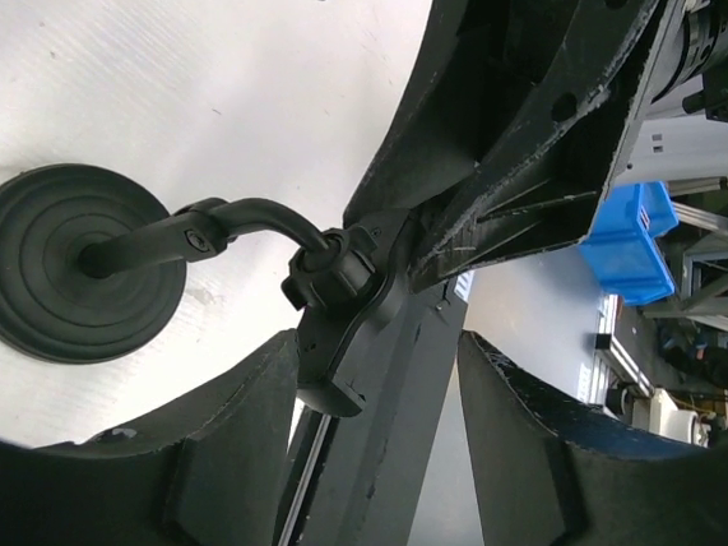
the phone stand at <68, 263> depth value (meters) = 0.273
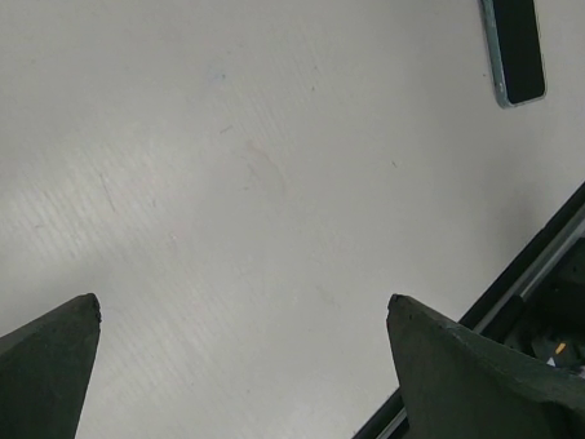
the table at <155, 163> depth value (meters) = 0.324
